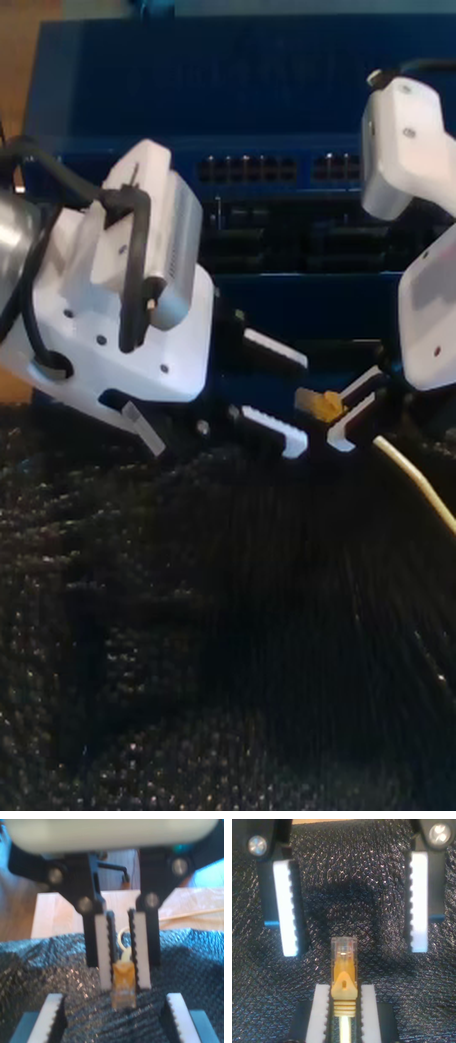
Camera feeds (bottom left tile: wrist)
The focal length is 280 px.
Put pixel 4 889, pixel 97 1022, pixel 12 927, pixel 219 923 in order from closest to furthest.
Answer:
pixel 97 1022 → pixel 219 923 → pixel 12 927 → pixel 4 889

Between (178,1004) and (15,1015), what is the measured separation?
34.1cm

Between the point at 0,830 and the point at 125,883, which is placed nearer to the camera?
the point at 125,883

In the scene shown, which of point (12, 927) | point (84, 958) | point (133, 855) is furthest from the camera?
point (133, 855)

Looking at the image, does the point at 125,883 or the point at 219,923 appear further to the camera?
the point at 125,883

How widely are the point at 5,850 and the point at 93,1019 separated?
205.4cm

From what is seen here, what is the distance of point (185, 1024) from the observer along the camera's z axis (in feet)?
0.351

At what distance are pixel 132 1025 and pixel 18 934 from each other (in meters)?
1.398

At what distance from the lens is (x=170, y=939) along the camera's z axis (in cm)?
49.3

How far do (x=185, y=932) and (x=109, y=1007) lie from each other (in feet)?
0.644

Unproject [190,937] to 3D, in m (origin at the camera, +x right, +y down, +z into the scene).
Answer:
(0.138, 0.011, 0.496)

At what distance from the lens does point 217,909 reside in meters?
0.657

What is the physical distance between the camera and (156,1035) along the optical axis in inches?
15.22

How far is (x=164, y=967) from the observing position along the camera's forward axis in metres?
0.454

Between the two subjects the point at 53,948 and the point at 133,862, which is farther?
the point at 133,862

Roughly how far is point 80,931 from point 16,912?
126.4cm

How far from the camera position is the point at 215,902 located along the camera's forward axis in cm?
67.4

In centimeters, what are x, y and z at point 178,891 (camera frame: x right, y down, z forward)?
(16.4, -9.6, 70.1)

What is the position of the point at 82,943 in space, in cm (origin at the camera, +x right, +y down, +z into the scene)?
(-5.0, 2.1, 48.6)

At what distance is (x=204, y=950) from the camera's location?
47.6 cm

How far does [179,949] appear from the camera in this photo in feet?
1.565

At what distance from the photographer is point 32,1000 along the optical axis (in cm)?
41.9

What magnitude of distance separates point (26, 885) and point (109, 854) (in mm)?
639
